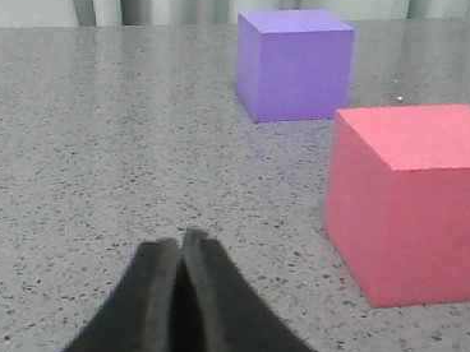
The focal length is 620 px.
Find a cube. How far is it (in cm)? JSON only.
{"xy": [436, 203], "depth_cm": 22.3}
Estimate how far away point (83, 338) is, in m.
0.082
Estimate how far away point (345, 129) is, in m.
0.260
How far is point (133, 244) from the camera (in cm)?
27.8
